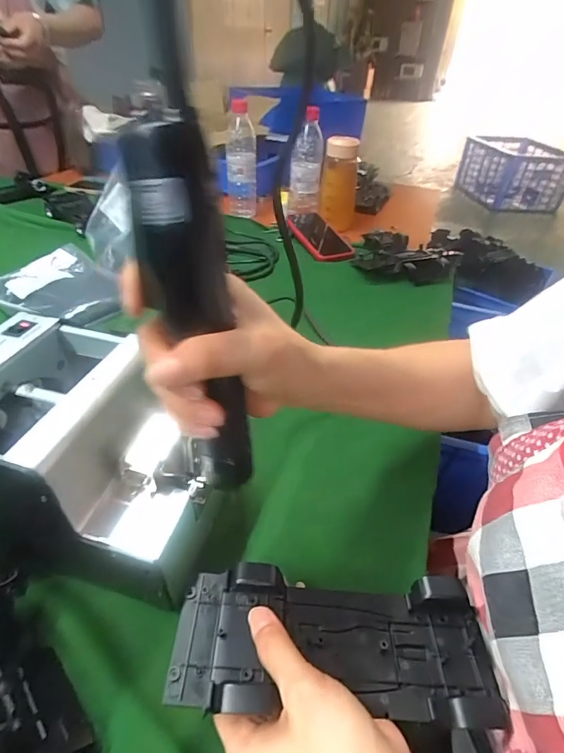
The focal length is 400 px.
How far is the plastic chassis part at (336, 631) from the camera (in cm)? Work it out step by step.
Edge pixels: (173, 641), (491, 663)
True size ≈ 19.4 cm
Size in the image = √((491 − 173)² + (663 − 641)²) = 319 px
Distance from the camera = focal length × true size ÷ size in the image = 400 × 19.4 ÷ 319 = 24.3 cm
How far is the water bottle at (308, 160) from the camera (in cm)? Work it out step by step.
Edge pixels: (313, 105), (300, 214)
True size ≈ 23.1 cm
Size in the image = √((313 − 300)² + (214 − 105)²) = 110 px
Distance from the camera = focal length × true size ÷ size in the image = 400 × 23.1 ÷ 110 = 84.0 cm
